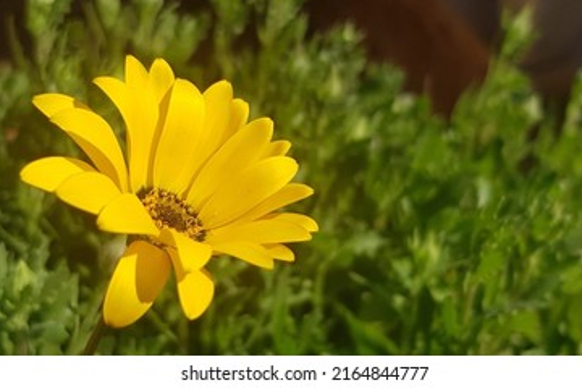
Of the pollen on flower center at (172, 212) and the spot at (285, 20), the one with the larger depth is the spot at (285, 20).
For the spot at (274, 36) versus the yellow petal at (134, 123), the deeper object is the spot at (274, 36).
Along the camera's viewing axis, the yellow daisy flower at (173, 183) is 36.3 cm out.
